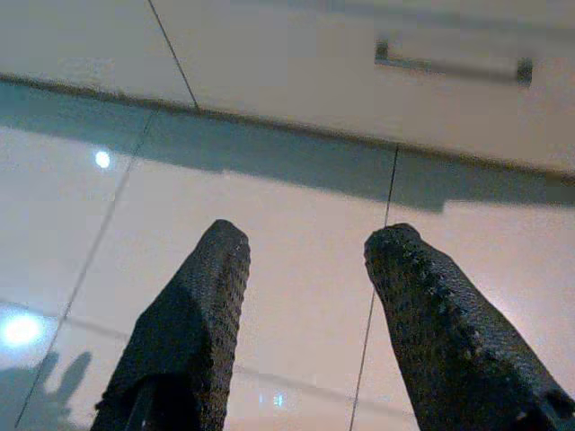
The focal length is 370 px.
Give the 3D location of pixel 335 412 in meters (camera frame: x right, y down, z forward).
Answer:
(0.082, 0.344, 0.620)

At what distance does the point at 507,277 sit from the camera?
63.9 centimetres

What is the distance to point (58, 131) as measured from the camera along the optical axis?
0.899 m

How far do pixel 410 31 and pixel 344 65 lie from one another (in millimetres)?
108

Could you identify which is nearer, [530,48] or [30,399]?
[530,48]

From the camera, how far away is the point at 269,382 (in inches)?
25.85

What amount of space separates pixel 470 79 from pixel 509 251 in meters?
0.336

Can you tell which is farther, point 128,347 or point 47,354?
point 47,354

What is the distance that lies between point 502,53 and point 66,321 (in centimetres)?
87.2

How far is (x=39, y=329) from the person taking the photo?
73.0 centimetres

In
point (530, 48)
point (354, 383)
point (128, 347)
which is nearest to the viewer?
point (128, 347)

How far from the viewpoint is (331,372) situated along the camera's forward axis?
25.16 inches

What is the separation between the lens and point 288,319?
67.5cm

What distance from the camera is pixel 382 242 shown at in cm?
9.5

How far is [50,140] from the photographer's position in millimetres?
884

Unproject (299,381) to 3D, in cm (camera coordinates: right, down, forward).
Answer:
(2.1, 30.4, 65.0)

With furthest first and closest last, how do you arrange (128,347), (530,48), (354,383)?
1. (354,383)
2. (530,48)
3. (128,347)

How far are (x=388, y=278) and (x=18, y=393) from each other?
87.3cm

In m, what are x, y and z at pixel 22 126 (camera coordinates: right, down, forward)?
(-0.666, -0.214, 0.912)

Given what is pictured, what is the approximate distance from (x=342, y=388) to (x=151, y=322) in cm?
64.5

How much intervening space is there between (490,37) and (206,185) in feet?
1.856

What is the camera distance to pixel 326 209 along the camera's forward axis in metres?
0.729

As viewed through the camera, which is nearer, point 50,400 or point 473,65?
point 473,65
